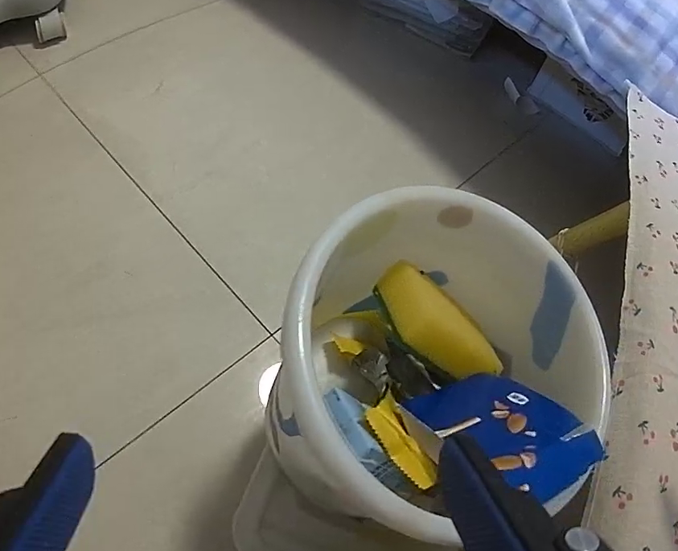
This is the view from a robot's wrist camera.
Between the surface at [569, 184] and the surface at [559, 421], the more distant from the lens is the surface at [569, 184].
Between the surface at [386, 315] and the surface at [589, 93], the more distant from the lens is the surface at [589, 93].
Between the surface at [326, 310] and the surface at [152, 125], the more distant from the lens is the surface at [152, 125].
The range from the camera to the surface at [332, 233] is 23 cm.
